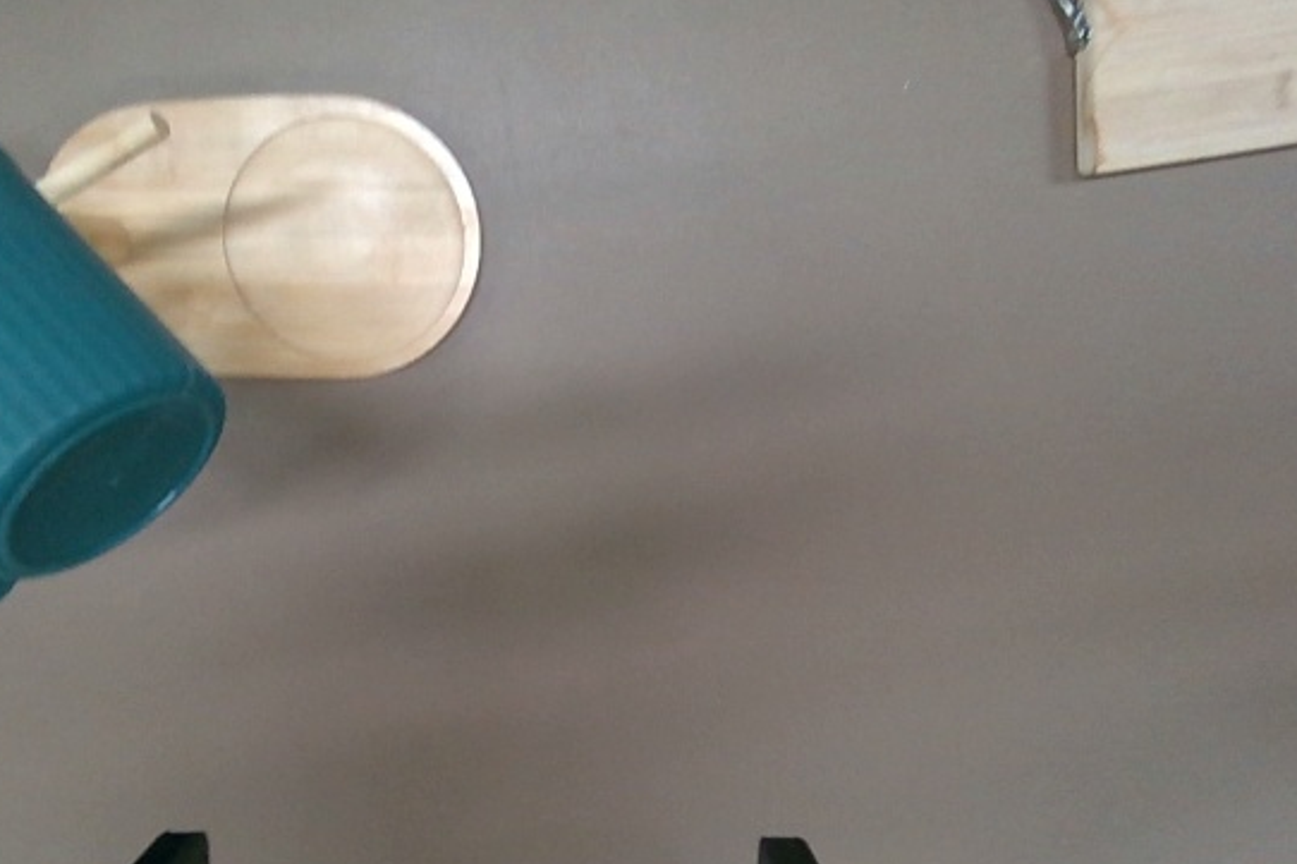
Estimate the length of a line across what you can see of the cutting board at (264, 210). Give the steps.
Actual span ≈ 13.3 cm
Edges: (264, 96), (264, 376)
Span in pixels = 376 - 96 = 280 px
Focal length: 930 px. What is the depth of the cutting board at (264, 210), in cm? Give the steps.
Depth = focal length * actual span / span in pixels = 930 * 13.3 / 280 = 44.2 cm
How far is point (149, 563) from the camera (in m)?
0.491
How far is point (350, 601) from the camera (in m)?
0.502
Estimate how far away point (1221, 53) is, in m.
0.450
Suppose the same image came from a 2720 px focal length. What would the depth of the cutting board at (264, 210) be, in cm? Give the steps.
Depth = focal length * actual span / span in pixels = 2720 * 13.3 / 280 = 129.2 cm
